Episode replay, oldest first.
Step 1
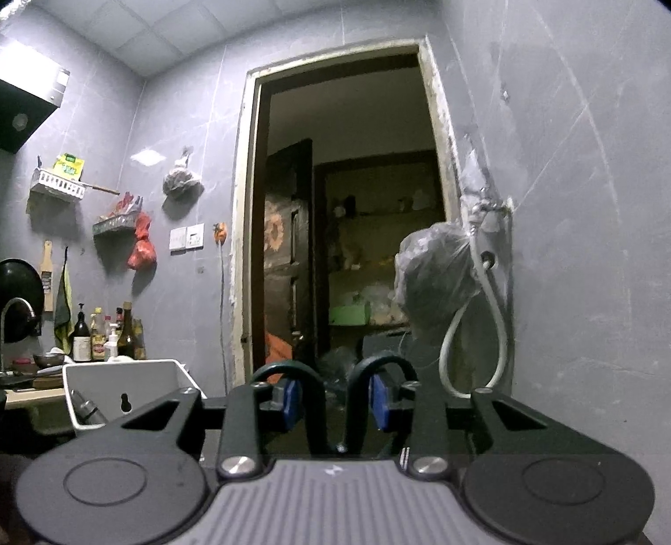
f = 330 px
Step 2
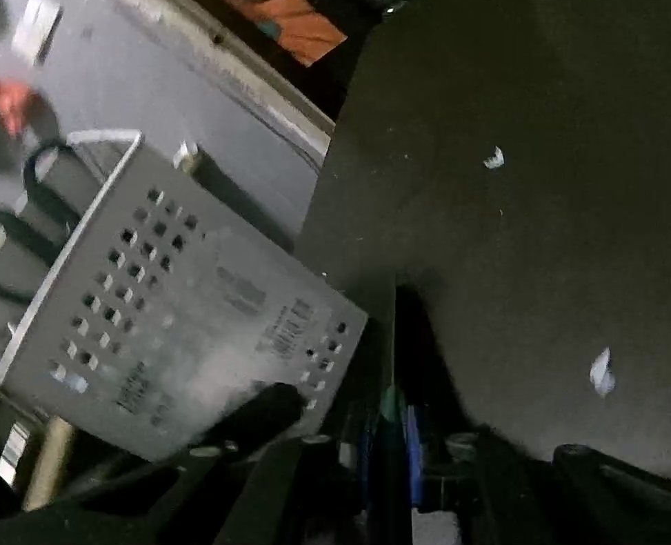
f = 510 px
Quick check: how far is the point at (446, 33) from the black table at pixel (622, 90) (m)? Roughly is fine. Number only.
0.26
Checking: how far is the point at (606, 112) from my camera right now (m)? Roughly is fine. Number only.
0.22
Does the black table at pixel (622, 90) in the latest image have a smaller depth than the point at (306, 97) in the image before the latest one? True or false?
True
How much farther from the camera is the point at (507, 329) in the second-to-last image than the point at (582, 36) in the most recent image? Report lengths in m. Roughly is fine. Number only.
0.50
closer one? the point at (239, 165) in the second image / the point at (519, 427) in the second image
point at (519, 427) in the second image
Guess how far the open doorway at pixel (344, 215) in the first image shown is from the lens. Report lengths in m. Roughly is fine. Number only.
2.42
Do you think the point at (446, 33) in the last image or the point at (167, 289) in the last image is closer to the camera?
point at (167, 289) in the last image
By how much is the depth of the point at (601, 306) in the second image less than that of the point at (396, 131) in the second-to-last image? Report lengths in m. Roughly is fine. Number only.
2.00
